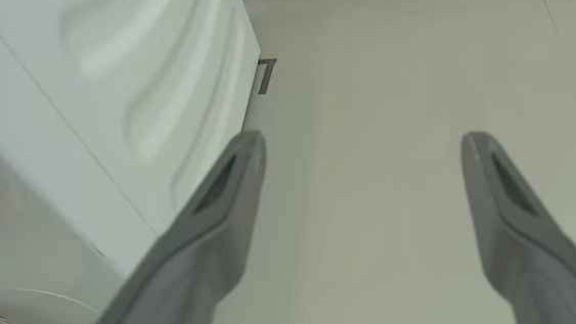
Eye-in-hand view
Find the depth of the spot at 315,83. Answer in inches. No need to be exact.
I'd say 32 inches.
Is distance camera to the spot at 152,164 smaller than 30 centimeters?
nope
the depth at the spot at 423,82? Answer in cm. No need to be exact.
About 74 centimeters from the camera.
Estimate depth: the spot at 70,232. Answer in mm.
I'd estimate 386 millimeters.
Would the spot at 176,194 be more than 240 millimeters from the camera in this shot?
yep
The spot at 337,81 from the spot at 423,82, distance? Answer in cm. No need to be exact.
Estimated: 14 centimeters.
